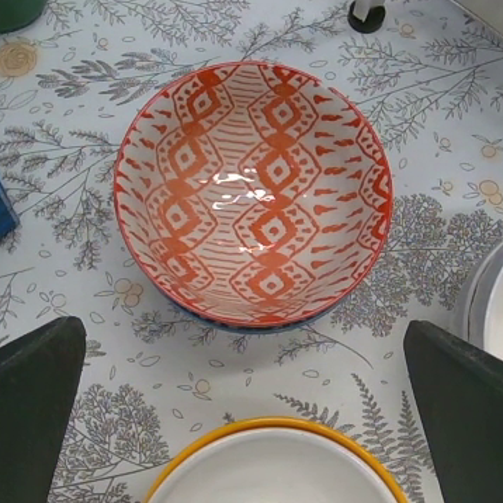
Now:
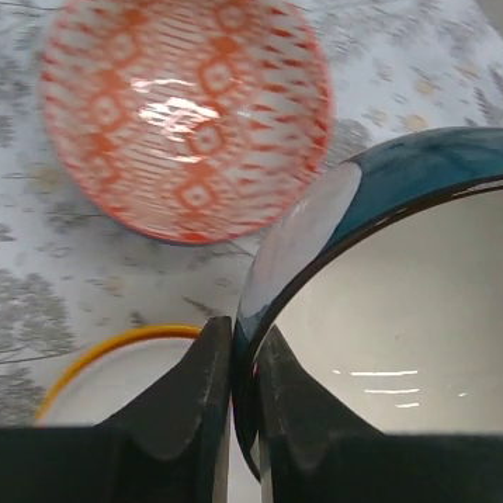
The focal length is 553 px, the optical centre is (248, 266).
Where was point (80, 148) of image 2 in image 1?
[156, 251]
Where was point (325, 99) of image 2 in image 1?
[381, 167]
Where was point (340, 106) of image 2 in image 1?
[405, 182]
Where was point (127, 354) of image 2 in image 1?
[216, 450]
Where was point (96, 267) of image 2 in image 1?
[184, 372]
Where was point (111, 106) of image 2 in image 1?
[181, 211]
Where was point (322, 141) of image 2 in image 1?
[385, 207]
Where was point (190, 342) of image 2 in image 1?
[283, 431]
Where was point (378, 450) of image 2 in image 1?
on the gripper
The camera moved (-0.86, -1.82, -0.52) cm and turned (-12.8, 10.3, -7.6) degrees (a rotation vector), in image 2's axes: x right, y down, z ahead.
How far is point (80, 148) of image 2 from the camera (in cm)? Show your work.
Match in image 1: (156, 251)
Lens distortion: small
Without the rotation = (156, 251) rotated by (12.8, -10.3, 7.6) degrees = (56, 100)
Disparity in y = 100 - 148 = -48 px
Pixels from centre = 100 - 266 = -166 px
Depth = (focal length × move down - pixels from centre × move ahead) / disparity = (553 × (-1.82) - (-166) × (-0.52)) / (-48) = (-1006.46 - 86.32) / (-48) = -1092.78 / (-48) = 22.8 cm
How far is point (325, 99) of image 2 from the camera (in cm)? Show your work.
Match in image 1: (381, 167)
Lens distortion: small
Without the rotation = (381, 167) rotated by (12.8, -10.3, 7.6) degrees = (305, 50)
Disparity in y = 50 - 99 = -49 px
Pixels from centre = 50 - 266 = -216 px
Depth = (focal length × move down - pixels from centre × move ahead) / disparity = (553 × (-1.82) - (-216) × (-0.52)) / (-49) = (-1006.46 - 112.32) / (-49) = -1118.78 / (-49) = 22.8 cm
